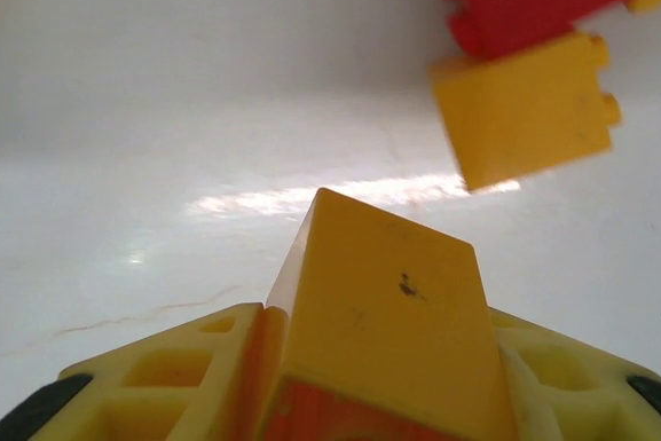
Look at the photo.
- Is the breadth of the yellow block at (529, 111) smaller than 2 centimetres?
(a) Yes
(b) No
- (b) No
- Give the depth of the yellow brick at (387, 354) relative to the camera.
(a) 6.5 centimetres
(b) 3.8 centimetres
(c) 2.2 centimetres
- (a) 6.5 centimetres
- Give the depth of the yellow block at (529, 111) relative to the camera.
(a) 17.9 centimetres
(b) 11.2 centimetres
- (b) 11.2 centimetres
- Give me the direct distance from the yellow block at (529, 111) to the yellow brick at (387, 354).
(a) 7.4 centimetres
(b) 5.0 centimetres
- (a) 7.4 centimetres
